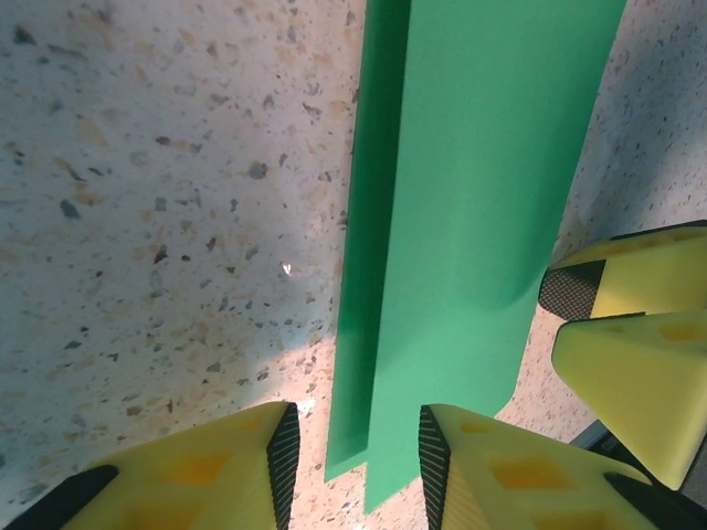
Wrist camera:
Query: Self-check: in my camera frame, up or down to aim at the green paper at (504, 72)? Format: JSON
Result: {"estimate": "up"}
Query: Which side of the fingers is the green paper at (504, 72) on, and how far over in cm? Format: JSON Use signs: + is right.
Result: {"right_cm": 4}
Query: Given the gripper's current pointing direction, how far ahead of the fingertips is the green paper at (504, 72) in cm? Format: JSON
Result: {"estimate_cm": 5}
